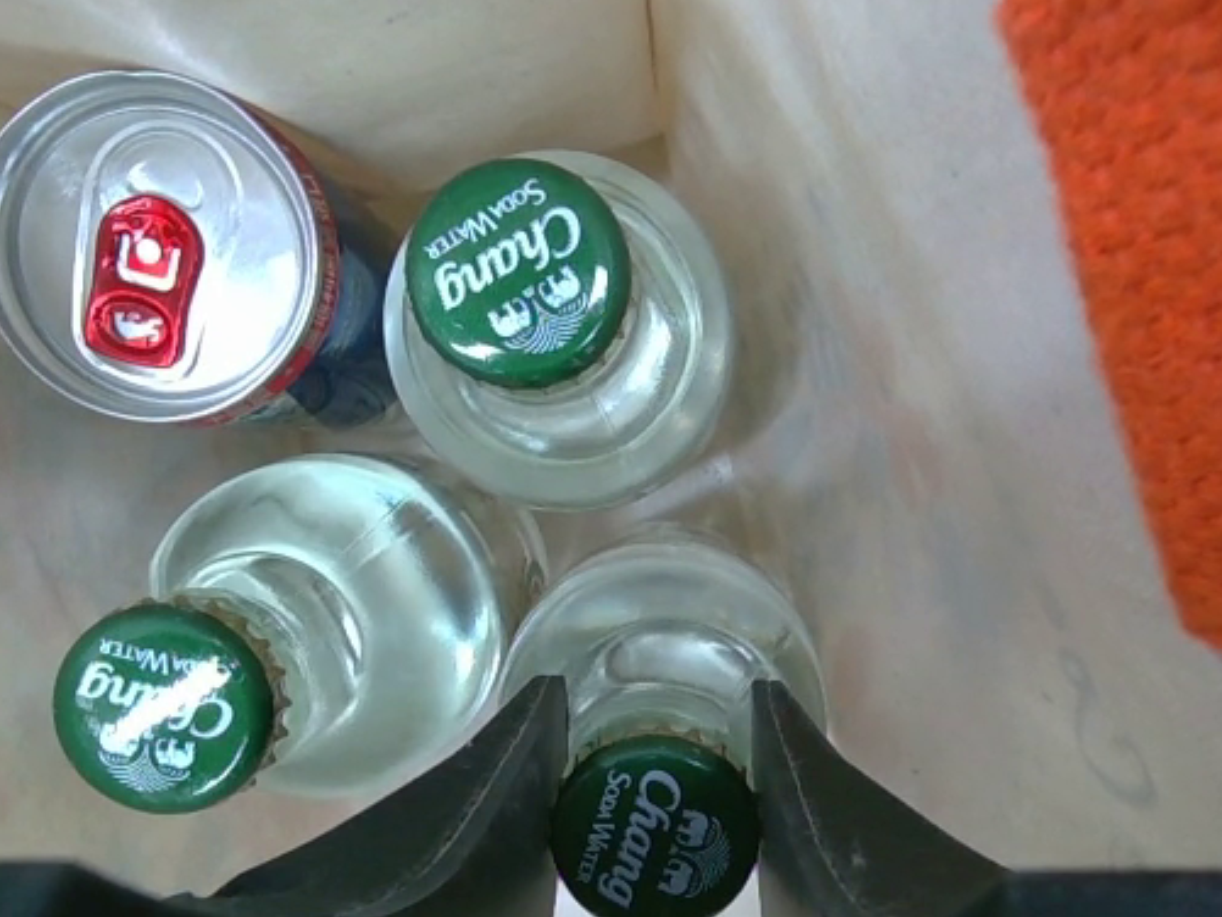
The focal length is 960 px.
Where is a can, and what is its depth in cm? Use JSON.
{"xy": [137, 242], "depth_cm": 14.3}
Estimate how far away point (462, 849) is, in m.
0.080
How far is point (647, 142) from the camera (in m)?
0.231
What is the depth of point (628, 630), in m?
0.151
